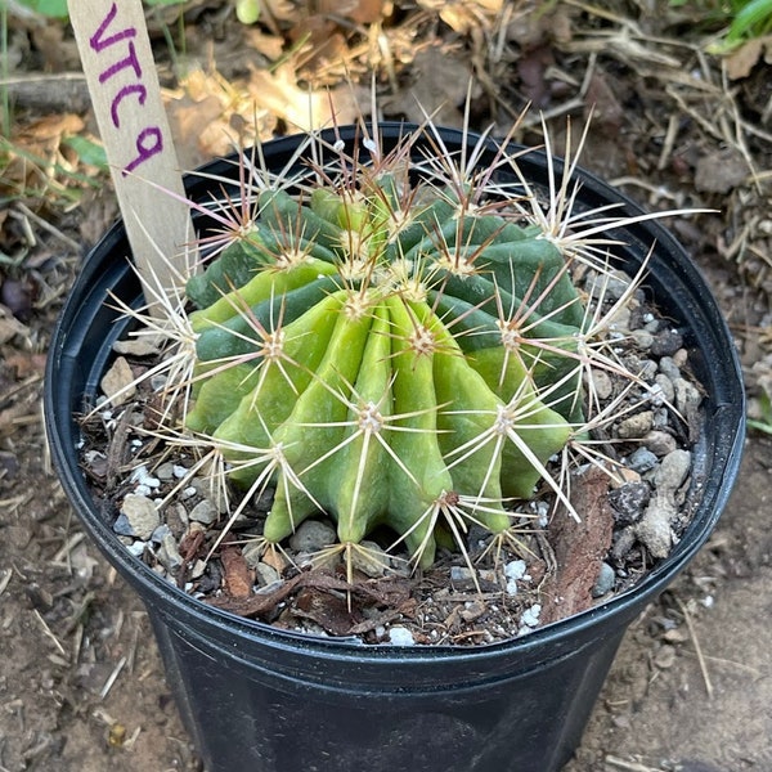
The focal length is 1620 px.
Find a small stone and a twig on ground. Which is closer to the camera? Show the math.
Small stone: pixel (658, 525), depth ≈ 37.1 cm
Twig on ground: pixel (696, 646), depth ≈ 46.2 cm
Depths: 37.1 < 46.2
Closer: small stone
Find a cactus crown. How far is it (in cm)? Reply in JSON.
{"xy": [394, 336], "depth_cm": 33.3}
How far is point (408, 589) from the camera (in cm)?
35.9
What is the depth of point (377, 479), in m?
0.349
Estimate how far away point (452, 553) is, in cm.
37.1
